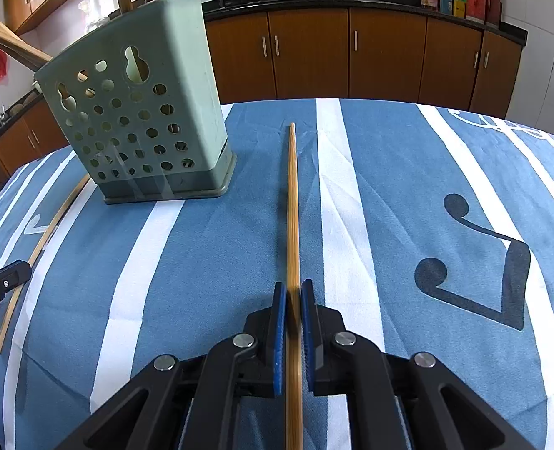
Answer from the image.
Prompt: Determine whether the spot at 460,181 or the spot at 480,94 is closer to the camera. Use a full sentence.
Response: Of the spot at 460,181 and the spot at 480,94, nearest the camera position is the spot at 460,181.

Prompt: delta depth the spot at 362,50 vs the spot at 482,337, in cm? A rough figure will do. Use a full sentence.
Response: Relative to the spot at 482,337, the spot at 362,50 is further back by 91 cm.

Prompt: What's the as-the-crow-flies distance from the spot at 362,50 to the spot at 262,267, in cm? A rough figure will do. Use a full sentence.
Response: The distance separating the spot at 362,50 and the spot at 262,267 is roughly 130 cm.

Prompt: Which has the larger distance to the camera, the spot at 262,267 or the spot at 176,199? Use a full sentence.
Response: From the camera's viewpoint, the farther of the spot at 262,267 and the spot at 176,199 is the spot at 176,199.

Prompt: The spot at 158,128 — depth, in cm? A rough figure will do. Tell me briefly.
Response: The depth of the spot at 158,128 is 15 cm.

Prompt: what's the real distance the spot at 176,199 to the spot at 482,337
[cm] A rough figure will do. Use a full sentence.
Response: The vector from the spot at 176,199 to the spot at 482,337 has a length of 23 cm.

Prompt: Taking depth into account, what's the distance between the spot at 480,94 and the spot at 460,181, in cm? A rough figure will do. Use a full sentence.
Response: Measured point to point, the spot at 480,94 and the spot at 460,181 are 157 cm apart.

